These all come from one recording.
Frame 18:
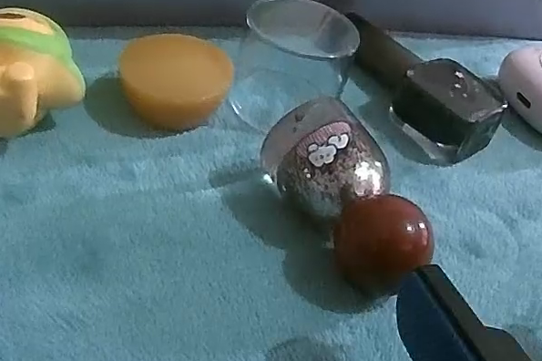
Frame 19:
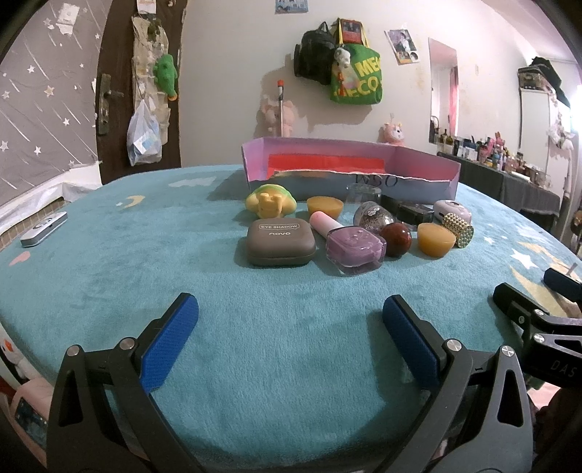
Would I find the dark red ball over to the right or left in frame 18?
right

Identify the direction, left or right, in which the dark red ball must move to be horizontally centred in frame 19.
left

